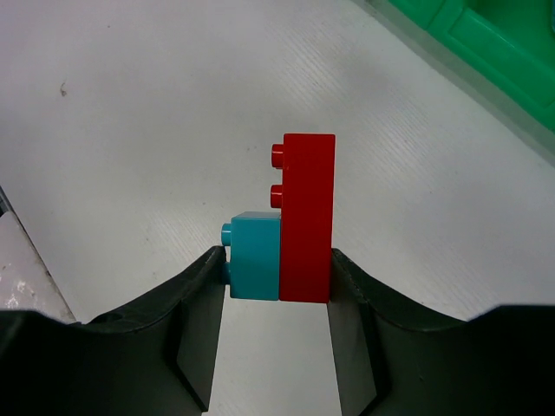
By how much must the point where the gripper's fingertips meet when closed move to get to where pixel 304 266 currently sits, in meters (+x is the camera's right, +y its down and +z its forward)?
(0.011, 0.002, -0.020)

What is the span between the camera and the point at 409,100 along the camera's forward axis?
0.294 metres

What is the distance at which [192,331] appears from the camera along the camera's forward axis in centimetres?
9.1

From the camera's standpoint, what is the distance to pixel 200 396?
0.099 metres

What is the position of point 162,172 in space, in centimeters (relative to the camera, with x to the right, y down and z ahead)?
(-11.6, -3.6, 35.3)

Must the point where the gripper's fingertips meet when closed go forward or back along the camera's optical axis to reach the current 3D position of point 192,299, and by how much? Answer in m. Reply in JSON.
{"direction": "back", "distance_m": 0.058}

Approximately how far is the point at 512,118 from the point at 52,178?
466 mm

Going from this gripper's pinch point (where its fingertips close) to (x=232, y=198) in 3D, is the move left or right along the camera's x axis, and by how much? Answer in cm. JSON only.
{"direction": "left", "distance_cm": 4.0}

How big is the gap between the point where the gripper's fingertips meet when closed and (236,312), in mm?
188

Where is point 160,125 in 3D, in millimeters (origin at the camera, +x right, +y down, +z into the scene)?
(-120, -86, 359)

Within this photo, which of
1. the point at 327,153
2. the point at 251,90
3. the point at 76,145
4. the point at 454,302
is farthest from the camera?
the point at 76,145

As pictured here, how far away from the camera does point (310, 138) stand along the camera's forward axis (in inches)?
4.99

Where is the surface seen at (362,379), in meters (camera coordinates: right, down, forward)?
(0.021, 0.041, 0.081)

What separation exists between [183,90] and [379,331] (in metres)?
0.344

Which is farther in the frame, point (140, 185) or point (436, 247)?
point (140, 185)

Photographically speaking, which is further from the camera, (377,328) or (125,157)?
(125,157)

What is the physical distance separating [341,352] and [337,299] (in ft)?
0.053

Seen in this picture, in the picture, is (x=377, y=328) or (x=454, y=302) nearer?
(x=377, y=328)

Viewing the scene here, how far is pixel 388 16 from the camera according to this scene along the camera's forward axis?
0.306 metres

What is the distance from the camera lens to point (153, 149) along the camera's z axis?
35.9 centimetres

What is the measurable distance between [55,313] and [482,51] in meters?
0.474

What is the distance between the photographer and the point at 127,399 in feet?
0.194

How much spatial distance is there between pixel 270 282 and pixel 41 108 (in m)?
0.421

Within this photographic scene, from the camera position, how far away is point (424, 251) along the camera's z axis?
0.915 feet

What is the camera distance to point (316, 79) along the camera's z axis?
0.319 meters

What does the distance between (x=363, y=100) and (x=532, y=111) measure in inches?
4.93

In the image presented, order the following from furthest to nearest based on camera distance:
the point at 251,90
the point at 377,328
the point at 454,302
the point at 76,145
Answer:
the point at 76,145, the point at 251,90, the point at 454,302, the point at 377,328
